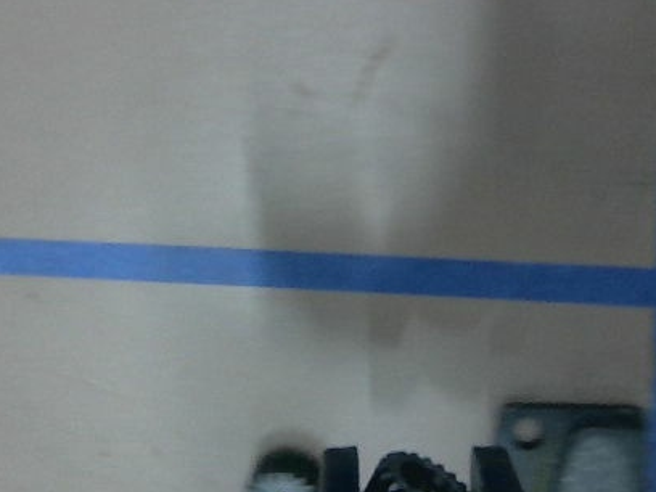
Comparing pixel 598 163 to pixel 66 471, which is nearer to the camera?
pixel 598 163

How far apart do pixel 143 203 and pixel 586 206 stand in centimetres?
10.9

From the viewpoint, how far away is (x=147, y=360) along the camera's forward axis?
7.98 inches

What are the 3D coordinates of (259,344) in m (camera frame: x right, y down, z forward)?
(-0.018, 0.026, 0.197)

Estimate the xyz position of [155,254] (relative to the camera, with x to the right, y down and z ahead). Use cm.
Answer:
(-4.4, 0.2, 19.4)

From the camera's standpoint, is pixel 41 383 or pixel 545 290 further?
pixel 41 383

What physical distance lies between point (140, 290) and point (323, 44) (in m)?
0.079

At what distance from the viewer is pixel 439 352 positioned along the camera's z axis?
19.1 centimetres

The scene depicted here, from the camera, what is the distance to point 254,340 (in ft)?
0.646

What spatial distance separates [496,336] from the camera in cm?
18.8

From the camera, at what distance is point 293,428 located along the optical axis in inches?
7.99

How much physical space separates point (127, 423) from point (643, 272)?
0.465ft

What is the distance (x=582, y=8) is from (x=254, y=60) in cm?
7.6

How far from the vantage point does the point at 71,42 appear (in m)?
0.181

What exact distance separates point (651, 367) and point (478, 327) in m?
0.044

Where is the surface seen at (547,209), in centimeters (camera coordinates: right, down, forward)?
(5.3, -0.9, 17.7)

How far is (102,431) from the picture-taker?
8.30 inches

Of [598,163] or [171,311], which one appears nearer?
[598,163]

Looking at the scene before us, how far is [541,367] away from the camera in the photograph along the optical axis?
18.8cm

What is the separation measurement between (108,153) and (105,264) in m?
0.029

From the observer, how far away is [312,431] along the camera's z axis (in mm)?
202
